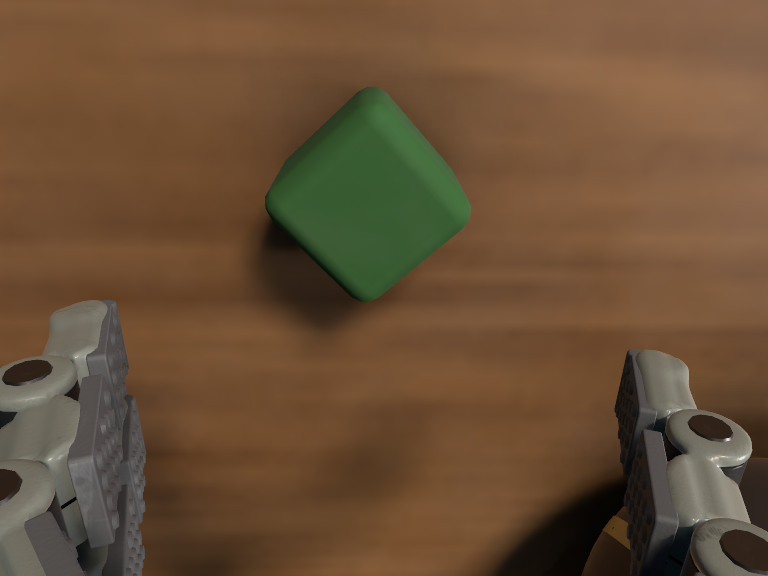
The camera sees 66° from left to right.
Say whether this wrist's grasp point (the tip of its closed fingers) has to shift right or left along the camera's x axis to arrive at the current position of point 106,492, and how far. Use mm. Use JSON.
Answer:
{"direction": "left", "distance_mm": 43}

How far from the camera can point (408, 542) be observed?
33.6cm

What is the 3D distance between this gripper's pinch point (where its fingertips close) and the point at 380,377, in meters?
0.14

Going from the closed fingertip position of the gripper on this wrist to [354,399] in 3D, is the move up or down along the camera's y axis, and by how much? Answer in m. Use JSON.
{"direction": "down", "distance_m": 0.033}

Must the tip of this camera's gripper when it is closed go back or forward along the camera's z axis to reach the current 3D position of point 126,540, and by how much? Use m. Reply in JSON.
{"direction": "back", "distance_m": 0.039}

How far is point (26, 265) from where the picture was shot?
0.26 metres

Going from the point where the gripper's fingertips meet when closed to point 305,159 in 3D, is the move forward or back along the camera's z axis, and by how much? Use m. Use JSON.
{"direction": "forward", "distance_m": 0.047}

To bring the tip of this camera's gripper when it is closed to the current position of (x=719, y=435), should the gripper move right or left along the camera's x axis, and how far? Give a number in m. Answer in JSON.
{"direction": "right", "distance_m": 0.064}

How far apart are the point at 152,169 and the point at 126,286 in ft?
0.19

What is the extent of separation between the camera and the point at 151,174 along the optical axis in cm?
24.2

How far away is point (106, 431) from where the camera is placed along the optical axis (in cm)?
9.6

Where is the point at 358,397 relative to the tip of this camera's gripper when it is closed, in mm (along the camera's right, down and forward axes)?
(-12, 32, 148)

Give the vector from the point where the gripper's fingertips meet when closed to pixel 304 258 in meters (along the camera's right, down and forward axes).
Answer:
(-0.034, -0.036, 0.116)

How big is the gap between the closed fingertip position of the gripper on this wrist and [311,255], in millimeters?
72

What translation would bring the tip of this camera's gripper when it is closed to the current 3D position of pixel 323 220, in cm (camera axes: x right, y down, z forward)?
(-1.9, -4.5, 5.1)

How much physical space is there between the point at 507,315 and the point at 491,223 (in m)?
0.05

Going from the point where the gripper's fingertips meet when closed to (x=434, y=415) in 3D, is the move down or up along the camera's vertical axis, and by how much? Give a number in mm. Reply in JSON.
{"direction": "down", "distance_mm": 42}

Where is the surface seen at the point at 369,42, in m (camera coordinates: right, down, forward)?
(-0.006, -0.093, 0.223)

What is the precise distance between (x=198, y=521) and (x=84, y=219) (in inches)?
6.98

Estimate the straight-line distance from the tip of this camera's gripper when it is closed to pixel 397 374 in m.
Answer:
0.14
